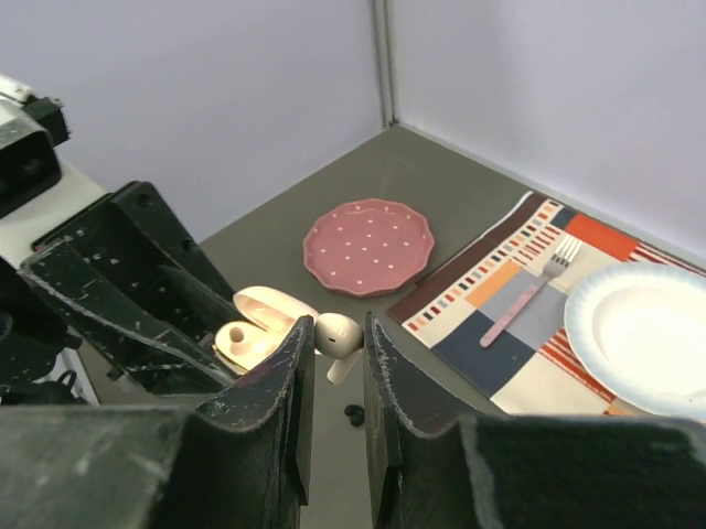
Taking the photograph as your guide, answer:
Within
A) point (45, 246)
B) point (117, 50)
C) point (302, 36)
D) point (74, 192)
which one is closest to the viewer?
point (45, 246)

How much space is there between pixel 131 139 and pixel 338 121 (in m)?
0.391

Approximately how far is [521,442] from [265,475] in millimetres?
33

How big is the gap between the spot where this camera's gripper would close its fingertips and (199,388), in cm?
12.0

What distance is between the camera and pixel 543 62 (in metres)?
0.618

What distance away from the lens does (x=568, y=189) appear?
700 millimetres

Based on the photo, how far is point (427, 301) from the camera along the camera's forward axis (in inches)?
23.28

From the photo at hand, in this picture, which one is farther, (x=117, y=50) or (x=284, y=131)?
(x=284, y=131)

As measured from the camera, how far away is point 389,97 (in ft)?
2.958

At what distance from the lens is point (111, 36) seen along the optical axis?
21.85 inches

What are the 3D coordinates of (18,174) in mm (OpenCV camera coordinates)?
(-152, -43, 195)

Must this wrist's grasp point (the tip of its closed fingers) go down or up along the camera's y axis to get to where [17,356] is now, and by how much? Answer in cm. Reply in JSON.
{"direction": "down", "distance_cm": 4.1}

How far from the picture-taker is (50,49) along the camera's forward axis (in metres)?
0.522

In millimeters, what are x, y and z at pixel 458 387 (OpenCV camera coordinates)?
(124, 140, 506)

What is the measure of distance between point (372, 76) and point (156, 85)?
42.3cm

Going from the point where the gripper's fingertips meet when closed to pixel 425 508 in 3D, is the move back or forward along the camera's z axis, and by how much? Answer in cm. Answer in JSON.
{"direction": "back", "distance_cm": 10.1}

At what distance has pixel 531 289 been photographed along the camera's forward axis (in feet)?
1.882

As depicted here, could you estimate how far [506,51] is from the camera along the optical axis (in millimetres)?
654

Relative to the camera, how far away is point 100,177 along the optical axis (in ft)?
2.083

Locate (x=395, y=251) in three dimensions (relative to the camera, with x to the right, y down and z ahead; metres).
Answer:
(0.064, -0.024, 0.650)

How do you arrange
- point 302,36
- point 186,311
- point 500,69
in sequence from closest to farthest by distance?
point 186,311, point 500,69, point 302,36

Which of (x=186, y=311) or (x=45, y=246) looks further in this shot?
(x=186, y=311)

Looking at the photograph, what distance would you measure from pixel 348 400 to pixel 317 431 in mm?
50

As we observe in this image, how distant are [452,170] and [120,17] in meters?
0.550

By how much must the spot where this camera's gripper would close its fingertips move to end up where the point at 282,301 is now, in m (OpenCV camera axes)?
(-0.029, -0.004, 0.056)

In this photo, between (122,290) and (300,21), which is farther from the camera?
(300,21)

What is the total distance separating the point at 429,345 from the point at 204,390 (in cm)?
36.6
